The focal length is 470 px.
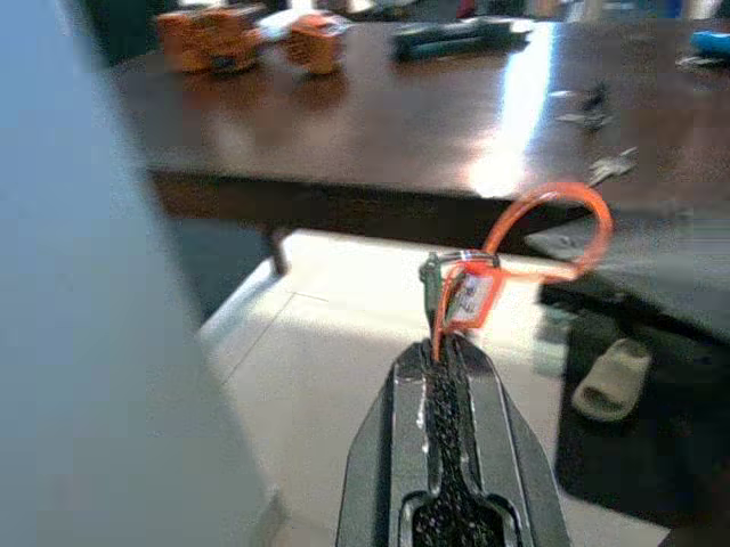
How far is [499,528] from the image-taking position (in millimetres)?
66

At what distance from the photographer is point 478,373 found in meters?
0.092

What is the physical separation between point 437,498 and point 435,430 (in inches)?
0.49

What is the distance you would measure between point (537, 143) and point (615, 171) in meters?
0.082

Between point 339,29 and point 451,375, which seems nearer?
point 451,375

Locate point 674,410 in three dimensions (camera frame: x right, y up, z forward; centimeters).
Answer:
(63.7, -28.9, 95.4)

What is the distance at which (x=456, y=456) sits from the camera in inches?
2.93

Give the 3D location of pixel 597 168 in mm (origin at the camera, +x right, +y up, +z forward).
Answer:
(199, 91, 401)

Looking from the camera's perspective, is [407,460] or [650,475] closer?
[407,460]

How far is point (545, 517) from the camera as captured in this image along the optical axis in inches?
2.60

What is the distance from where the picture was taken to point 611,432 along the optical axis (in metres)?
0.933

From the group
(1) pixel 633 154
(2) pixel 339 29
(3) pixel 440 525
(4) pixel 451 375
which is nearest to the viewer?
(3) pixel 440 525

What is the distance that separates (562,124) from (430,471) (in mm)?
491

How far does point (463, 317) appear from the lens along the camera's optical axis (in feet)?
0.345

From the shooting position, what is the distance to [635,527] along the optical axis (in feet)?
2.653

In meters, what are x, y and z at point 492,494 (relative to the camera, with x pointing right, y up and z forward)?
(0.018, -0.033, 0.069)

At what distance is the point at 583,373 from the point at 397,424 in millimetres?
1105

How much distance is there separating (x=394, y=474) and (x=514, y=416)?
0.081ft

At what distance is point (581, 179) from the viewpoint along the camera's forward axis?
1.237 feet

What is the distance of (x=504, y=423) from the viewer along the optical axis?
0.080 metres

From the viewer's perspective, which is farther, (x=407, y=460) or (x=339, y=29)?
(x=339, y=29)

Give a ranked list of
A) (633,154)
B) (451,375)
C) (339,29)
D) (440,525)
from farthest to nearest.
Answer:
(339,29) > (633,154) > (451,375) > (440,525)

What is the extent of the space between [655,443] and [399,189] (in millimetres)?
851
